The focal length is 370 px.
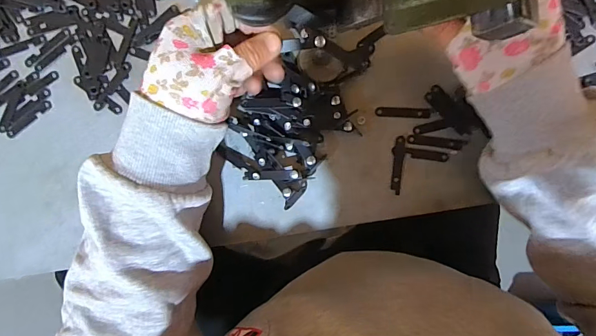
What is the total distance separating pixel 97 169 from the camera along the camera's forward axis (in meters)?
0.258

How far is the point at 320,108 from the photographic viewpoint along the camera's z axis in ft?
1.138

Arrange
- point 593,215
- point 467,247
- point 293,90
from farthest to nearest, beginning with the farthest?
point 467,247, point 293,90, point 593,215

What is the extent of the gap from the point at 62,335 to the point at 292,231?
20.1cm

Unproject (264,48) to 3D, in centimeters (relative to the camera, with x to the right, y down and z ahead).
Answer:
(-2.4, -8.6, 28.0)

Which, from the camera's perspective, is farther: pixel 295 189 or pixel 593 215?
pixel 295 189

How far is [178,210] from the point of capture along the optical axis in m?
0.271

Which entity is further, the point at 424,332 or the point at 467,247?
the point at 467,247

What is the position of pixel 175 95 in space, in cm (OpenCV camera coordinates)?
(-8.1, -4.7, 25.3)

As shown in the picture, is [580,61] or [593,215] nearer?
[593,215]

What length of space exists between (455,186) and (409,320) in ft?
0.468

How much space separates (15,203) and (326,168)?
301mm

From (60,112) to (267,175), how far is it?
0.671 ft

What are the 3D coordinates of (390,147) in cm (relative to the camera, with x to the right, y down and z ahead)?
(8.7, -1.8, 34.7)

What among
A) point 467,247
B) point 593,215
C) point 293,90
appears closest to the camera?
point 593,215

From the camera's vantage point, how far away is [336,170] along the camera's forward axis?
0.350 m

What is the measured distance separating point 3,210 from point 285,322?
29.3cm

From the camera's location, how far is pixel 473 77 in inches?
10.06

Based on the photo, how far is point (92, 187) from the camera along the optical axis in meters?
0.266

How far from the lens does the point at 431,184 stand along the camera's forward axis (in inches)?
13.71

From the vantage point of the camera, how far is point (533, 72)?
23.4 centimetres

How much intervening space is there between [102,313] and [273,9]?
0.823 ft

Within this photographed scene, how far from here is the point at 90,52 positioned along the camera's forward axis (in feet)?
1.178
